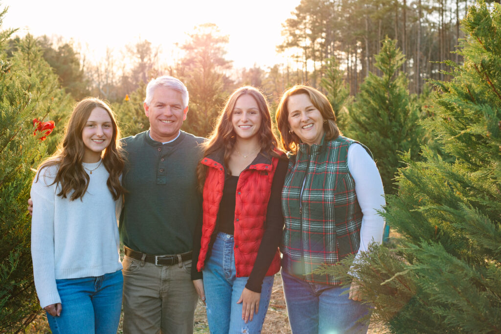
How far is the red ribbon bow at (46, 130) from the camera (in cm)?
388.5
